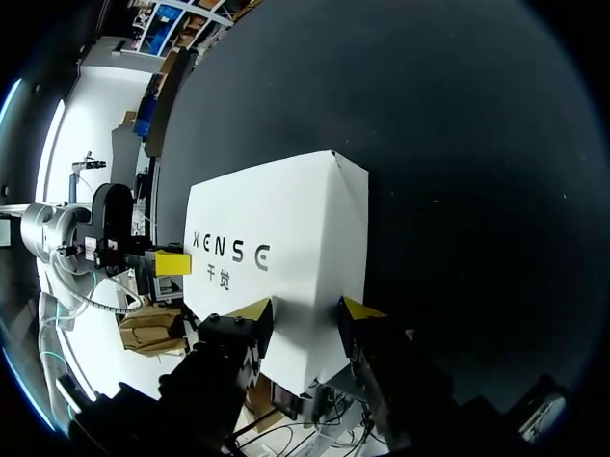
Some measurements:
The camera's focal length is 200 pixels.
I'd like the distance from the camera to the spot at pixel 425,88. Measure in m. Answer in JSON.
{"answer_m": 0.095}
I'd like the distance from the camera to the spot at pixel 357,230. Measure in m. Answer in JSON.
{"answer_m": 0.117}
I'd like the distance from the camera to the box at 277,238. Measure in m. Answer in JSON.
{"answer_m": 0.114}
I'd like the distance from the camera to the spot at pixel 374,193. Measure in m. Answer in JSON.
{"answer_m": 0.125}
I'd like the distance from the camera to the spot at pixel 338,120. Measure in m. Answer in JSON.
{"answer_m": 0.140}
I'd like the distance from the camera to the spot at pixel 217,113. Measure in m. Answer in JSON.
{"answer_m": 0.280}
